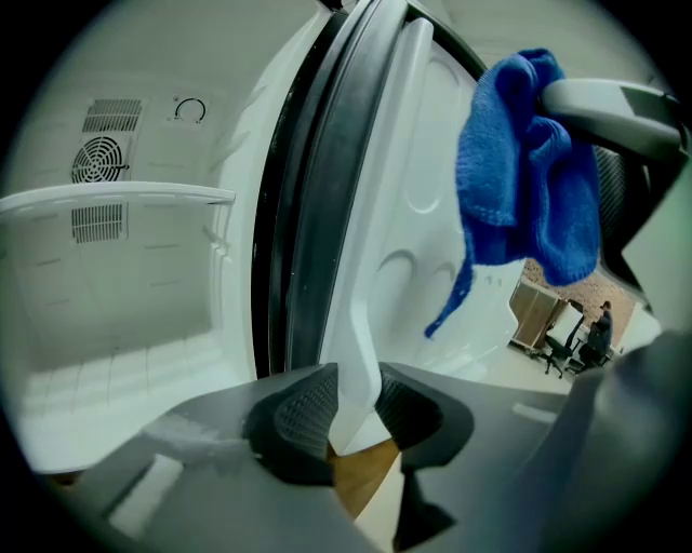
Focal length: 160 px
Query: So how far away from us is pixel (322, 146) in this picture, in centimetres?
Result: 6.5 centimeters.
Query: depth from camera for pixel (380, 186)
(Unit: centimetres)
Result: 7.7 centimeters.
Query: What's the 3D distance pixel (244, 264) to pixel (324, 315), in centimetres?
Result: 6.7 centimeters.
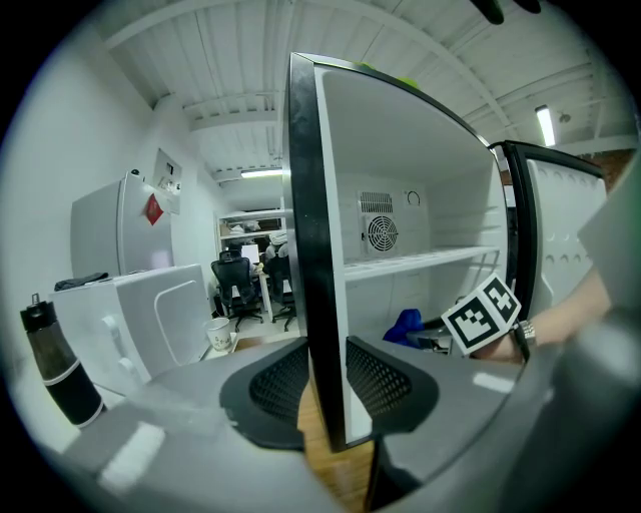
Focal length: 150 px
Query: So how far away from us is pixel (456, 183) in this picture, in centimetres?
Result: 27.5 centimeters.
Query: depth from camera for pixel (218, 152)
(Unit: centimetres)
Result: 211.2 centimeters.
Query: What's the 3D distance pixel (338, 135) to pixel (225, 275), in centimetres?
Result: 220.6 centimeters.
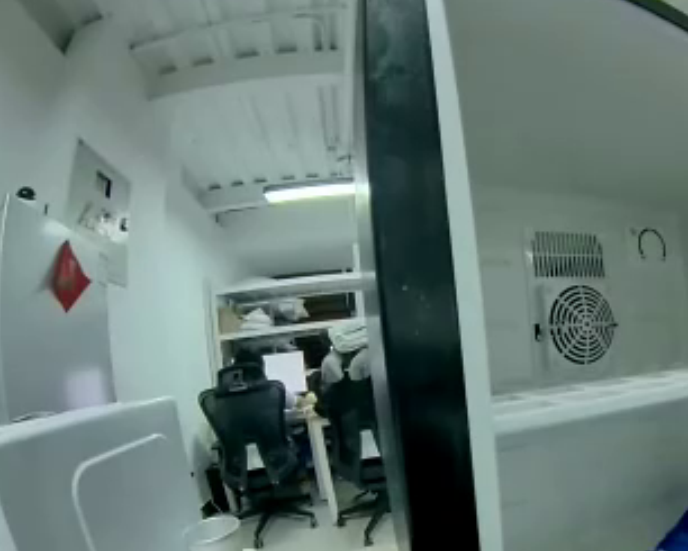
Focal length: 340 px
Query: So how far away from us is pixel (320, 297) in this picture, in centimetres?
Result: 374.1 centimeters.
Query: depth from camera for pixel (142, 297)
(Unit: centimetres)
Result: 214.0 centimeters.
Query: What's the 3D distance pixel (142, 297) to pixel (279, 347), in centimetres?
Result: 160.8 centimeters.
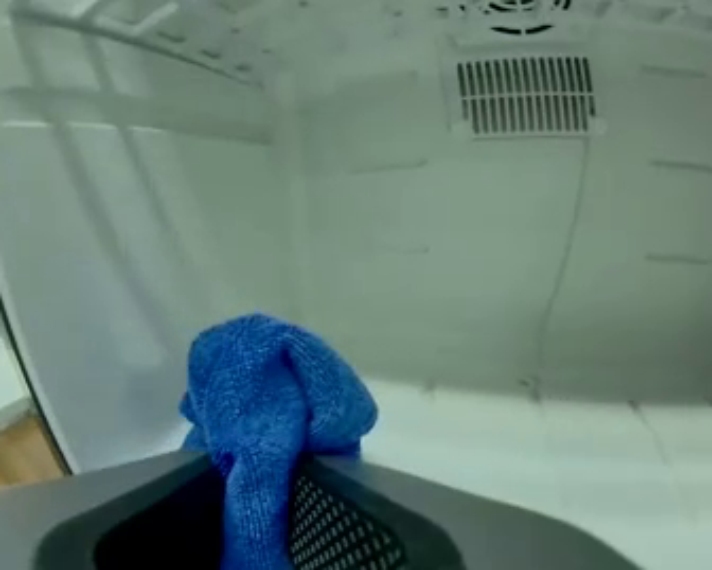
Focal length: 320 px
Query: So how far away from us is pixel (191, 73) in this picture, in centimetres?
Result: 13.7 centimeters.
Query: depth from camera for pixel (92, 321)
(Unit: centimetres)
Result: 9.4 centimeters.
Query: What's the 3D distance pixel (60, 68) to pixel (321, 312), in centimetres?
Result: 23.6 centimeters.
